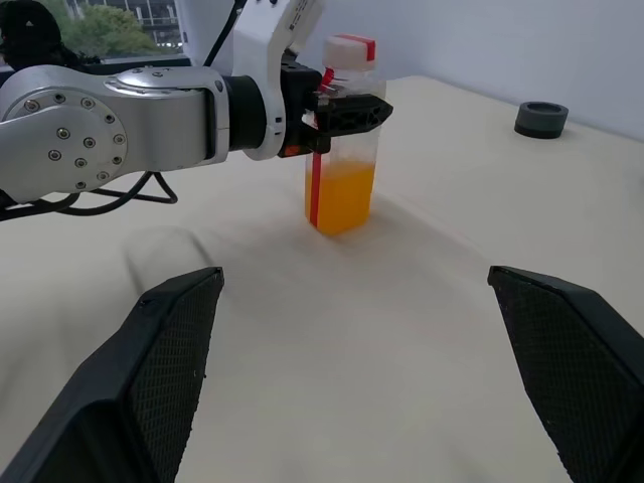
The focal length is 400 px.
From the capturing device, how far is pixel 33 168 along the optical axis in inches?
7.75

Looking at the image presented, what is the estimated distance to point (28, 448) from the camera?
0.052 meters

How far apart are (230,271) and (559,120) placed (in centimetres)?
50.1

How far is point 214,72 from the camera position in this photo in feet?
0.807

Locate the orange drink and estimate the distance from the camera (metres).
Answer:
(342, 195), 0.354 metres

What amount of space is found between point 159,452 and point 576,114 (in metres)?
0.726

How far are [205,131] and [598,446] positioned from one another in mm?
240

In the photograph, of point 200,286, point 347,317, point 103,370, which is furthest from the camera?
point 347,317

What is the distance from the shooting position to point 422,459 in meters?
0.195

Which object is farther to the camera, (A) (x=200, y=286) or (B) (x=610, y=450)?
(A) (x=200, y=286)

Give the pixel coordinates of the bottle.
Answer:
[340, 151]

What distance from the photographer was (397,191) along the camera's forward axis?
42.9 cm

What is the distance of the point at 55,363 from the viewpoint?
24.9cm

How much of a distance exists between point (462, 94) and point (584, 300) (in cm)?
75.8

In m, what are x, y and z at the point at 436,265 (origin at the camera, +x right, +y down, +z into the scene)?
(0.097, 0.019, 0.325)

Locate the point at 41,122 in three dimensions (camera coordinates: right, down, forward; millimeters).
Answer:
(-135, -59, 191)

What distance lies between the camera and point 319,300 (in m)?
0.292

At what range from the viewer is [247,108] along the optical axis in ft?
0.844

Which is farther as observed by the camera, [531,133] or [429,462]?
[531,133]
